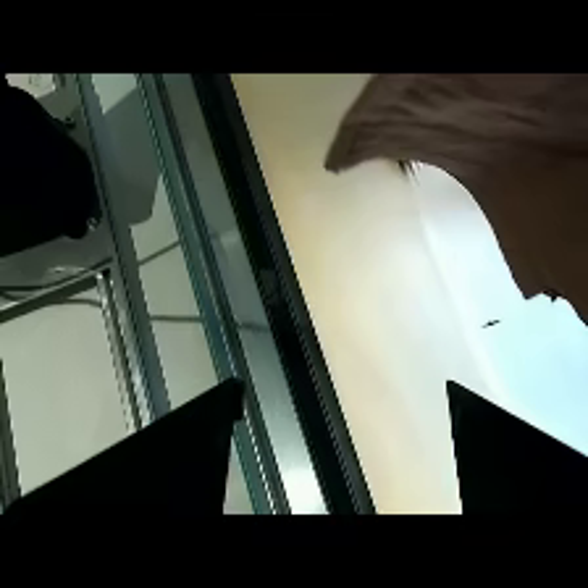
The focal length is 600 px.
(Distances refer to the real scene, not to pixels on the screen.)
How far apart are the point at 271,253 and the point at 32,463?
22.9 cm

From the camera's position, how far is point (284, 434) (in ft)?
1.324

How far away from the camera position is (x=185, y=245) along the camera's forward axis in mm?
457

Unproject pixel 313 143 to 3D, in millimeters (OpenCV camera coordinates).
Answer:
(45, -143, 467)

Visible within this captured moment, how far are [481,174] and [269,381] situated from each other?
214 millimetres

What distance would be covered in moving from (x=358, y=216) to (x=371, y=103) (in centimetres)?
9.4

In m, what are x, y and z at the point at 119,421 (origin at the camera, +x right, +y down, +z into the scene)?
(-0.096, 0.067, 0.426)

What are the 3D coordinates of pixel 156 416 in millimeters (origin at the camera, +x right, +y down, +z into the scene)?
(-70, 63, 422)

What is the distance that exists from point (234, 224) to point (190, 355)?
10.5cm

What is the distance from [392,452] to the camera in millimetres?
392

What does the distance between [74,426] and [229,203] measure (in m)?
0.201

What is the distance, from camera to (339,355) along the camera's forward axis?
41.5 centimetres

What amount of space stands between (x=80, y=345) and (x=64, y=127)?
189 millimetres

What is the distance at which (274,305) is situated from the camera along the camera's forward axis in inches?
16.93

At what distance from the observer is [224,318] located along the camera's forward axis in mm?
435

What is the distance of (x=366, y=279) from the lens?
1.404ft

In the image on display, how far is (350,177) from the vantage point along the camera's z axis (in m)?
0.454

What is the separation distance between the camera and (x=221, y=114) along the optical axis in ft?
1.579
